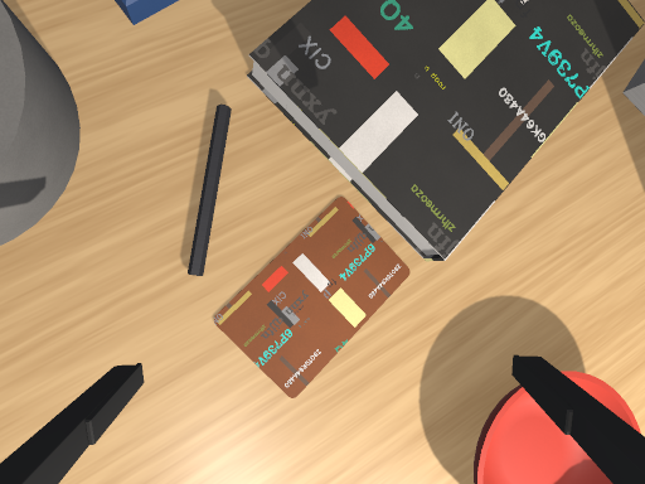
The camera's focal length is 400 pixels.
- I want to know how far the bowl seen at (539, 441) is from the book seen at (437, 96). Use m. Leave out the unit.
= 0.188
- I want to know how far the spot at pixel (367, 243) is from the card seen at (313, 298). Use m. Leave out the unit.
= 0.038
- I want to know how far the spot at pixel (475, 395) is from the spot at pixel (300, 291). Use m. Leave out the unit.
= 0.109
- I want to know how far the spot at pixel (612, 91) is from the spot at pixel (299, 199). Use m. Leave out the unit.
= 0.208
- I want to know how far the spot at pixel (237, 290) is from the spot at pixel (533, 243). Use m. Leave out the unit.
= 0.164
